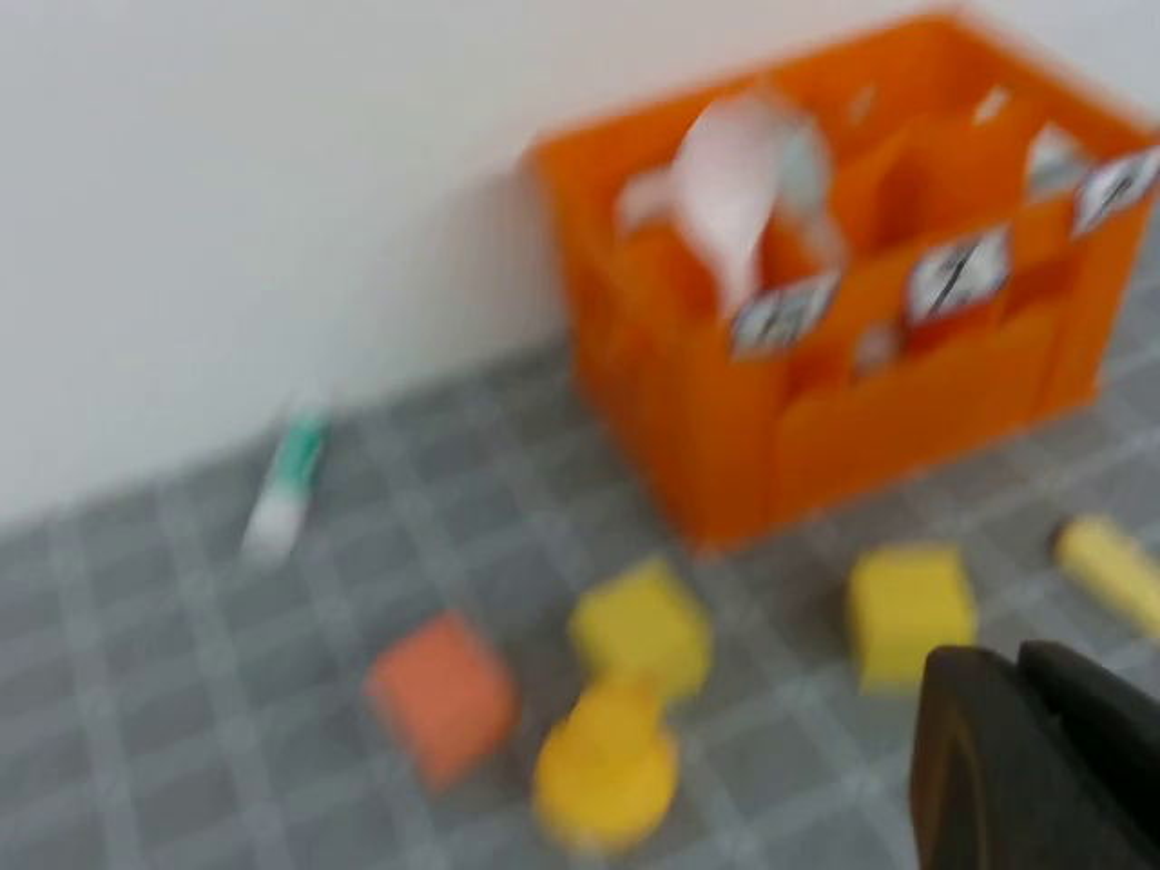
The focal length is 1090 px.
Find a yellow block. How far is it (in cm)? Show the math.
Pixel: (638, 626)
Edges: (611, 581), (679, 699)
Span in the image = sqrt((679 - 611)^2 + (699 - 581)^2) = 136 px
Physical span ≈ 5.3 cm
Depth = focal length * physical span / span in the image = 1090 * 5.3 / 136 = 42.5 cm
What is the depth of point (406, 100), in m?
0.458
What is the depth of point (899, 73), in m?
0.505
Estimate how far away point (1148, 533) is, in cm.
46.1
